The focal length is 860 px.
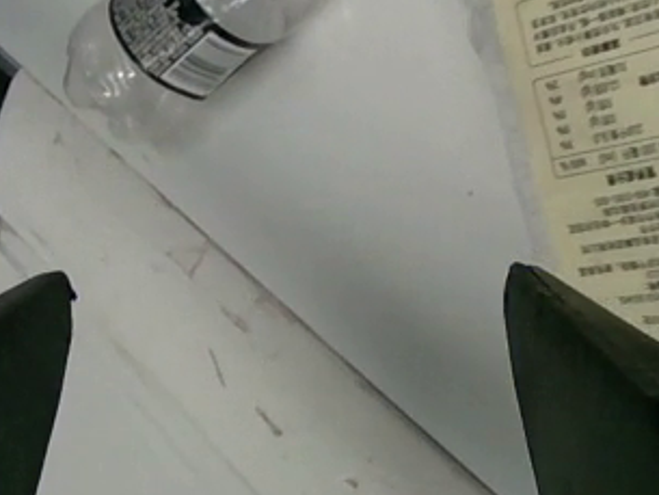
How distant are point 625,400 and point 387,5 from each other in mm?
258

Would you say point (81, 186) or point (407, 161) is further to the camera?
point (81, 186)

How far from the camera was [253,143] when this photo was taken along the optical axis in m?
0.38

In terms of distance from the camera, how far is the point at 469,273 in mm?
327

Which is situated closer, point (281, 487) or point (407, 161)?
point (407, 161)

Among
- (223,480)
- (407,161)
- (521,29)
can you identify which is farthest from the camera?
(223,480)

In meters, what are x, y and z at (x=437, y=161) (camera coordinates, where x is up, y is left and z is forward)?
(0.033, -0.041, 0.326)

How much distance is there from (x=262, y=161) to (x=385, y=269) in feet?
0.25

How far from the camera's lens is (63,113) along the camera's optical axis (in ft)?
1.47

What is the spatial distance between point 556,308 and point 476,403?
0.725 ft

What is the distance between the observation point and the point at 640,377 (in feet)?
0.31

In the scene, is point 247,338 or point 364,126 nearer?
point 364,126

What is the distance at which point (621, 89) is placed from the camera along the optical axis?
20.5cm

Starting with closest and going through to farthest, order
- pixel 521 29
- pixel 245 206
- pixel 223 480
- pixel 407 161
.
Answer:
pixel 521 29 < pixel 407 161 < pixel 245 206 < pixel 223 480

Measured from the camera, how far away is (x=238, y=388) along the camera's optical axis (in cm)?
40.5

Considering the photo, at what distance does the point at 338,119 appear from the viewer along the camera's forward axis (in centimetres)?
34.9

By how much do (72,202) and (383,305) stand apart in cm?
19.6

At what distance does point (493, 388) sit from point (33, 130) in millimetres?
287

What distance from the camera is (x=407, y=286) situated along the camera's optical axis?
0.34 meters

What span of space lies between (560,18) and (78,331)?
0.34 meters

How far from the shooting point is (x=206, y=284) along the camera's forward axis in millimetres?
406

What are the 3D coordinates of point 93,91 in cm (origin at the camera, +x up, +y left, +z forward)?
(6.5, 9.8, 35.1)

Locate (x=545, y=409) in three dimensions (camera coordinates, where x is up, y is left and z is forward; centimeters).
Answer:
(-2.3, -3.1, 12.7)
